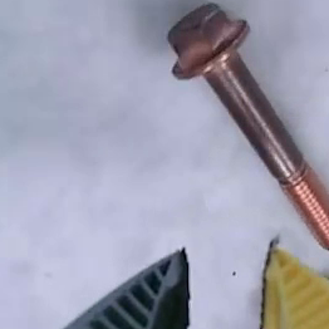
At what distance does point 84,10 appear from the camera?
0.486 feet

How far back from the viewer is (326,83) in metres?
0.15

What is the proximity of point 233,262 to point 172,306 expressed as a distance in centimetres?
6.1

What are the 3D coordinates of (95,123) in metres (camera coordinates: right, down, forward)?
(-0.019, -0.011, 0.160)

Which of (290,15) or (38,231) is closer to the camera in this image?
(290,15)

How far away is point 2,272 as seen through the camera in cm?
18.5

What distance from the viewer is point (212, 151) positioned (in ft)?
0.52

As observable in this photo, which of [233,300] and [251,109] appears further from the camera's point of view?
[233,300]

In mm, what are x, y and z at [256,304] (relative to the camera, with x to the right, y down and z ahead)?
(29, 45, 177)

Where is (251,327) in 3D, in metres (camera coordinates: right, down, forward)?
(0.028, 0.053, 0.181)

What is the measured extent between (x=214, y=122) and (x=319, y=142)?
3.0 centimetres

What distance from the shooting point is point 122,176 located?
0.544 feet

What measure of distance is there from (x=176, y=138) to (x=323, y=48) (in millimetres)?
46

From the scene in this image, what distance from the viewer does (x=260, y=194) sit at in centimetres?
16.2

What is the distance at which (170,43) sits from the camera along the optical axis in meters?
0.14

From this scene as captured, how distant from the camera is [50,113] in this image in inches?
6.34

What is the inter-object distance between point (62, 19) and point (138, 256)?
7.3cm

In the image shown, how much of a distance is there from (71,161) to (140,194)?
0.071 ft

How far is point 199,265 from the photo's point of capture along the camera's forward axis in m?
0.17

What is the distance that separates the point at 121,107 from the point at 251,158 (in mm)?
39
